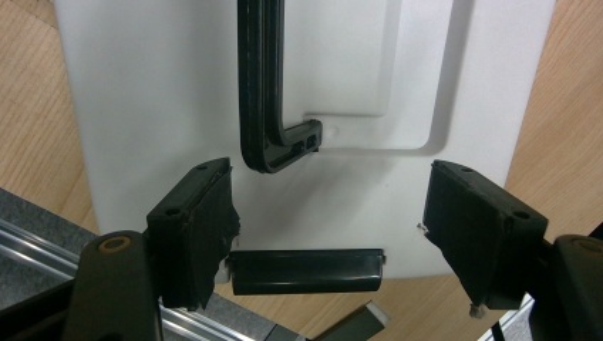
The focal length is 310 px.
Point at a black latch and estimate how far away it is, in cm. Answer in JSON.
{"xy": [302, 272], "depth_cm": 14.2}
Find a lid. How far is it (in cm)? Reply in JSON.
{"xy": [164, 91], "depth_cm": 11.8}
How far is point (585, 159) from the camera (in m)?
0.166
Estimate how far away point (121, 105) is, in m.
0.118
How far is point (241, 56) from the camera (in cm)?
7.4
